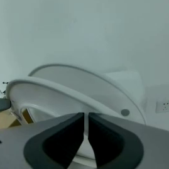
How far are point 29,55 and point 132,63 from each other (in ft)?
1.709

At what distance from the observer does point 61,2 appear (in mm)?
262

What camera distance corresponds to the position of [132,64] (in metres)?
0.325

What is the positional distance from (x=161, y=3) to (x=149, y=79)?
0.276 metres

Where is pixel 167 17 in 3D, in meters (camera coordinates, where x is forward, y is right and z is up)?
(0.189, 0.260, 0.192)

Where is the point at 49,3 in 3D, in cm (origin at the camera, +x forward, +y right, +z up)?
(27.5, -13.9, 30.7)

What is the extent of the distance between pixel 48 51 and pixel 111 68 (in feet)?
0.971

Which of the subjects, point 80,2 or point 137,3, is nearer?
point 137,3

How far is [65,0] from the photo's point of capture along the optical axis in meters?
0.255

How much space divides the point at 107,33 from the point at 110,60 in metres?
0.104

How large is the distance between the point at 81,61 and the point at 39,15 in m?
0.274

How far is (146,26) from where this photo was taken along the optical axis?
9.01 inches

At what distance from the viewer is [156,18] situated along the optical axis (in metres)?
0.203

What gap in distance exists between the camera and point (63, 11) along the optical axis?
0.920 feet

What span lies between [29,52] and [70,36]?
28.5 cm

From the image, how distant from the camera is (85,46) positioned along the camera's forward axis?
339 mm

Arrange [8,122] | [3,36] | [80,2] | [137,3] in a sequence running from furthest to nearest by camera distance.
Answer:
[3,36], [8,122], [80,2], [137,3]

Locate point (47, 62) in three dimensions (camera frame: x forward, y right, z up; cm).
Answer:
(45.3, -18.9, 10.7)

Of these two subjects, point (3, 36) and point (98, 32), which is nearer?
point (98, 32)

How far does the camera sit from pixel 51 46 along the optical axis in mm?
390

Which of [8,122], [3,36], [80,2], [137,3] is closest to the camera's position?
[137,3]

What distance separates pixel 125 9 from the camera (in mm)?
220

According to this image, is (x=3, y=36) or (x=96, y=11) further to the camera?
(x=3, y=36)
